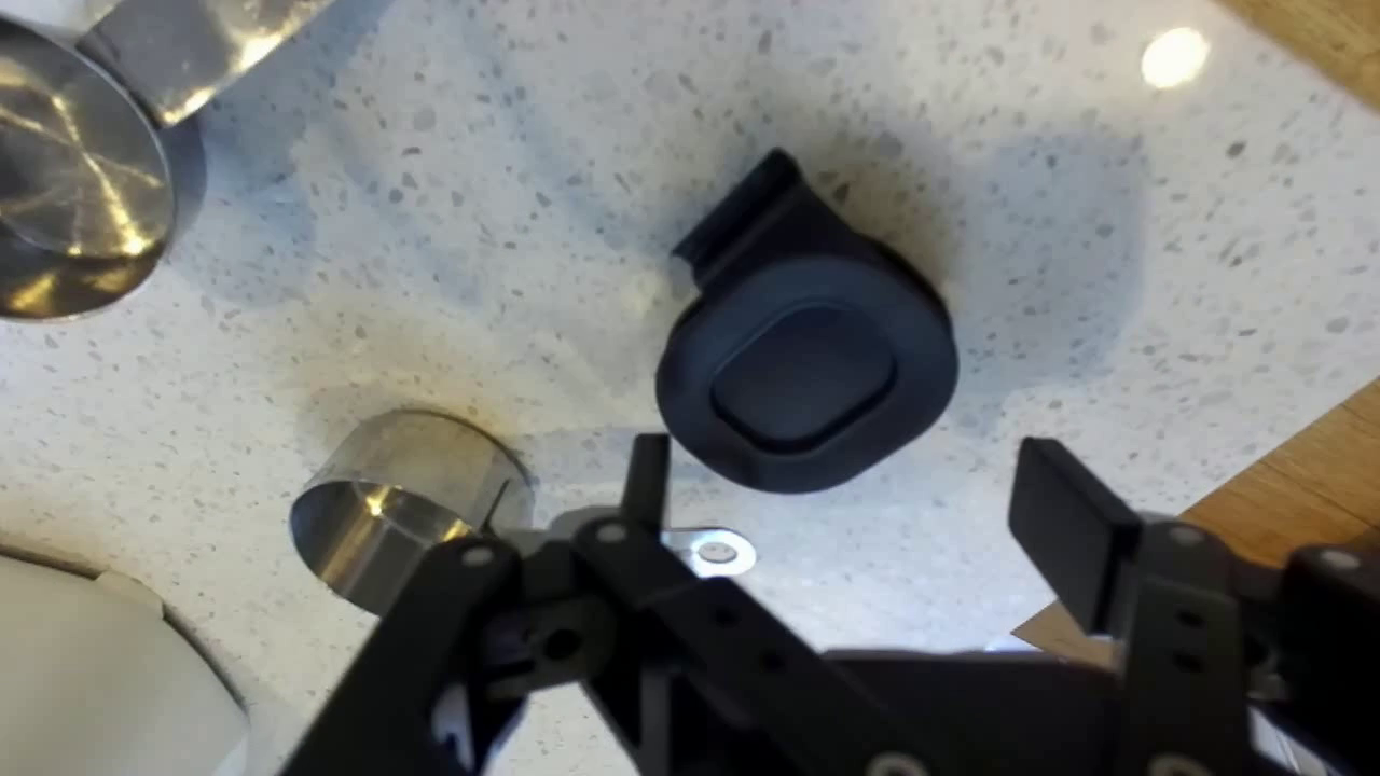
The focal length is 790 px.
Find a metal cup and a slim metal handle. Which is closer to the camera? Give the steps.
Metal cup: at (418, 483), depth ≈ 18.8 cm
Slim metal handle: at (175, 46), depth ≈ 13.2 cm
Compare the depths: 13.2 < 18.8
Closer: slim metal handle
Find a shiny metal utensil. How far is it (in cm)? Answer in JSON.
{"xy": [102, 165], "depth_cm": 14.6}
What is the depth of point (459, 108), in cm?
15.5
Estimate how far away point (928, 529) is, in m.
0.20
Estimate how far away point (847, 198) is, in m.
0.15
